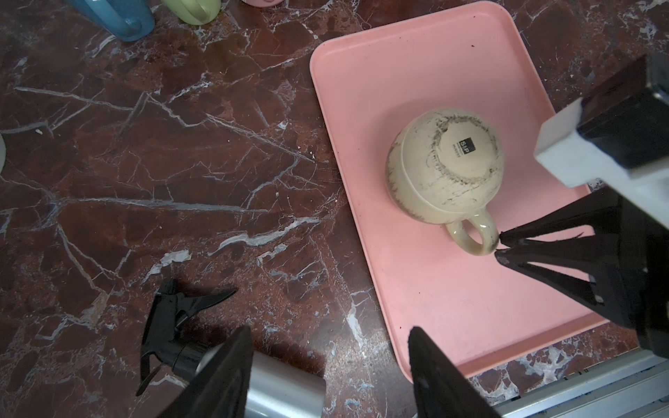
Input: Is less or more of the pink tray near <451, 57> found on the photo's right half than on its left half?
Output: More
Input: Is the left half of the image free of the beige speckled mug?
Output: Yes
Input: If this photo were rotated 180 degrees, would the handle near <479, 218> end up left of centre?
Output: Yes
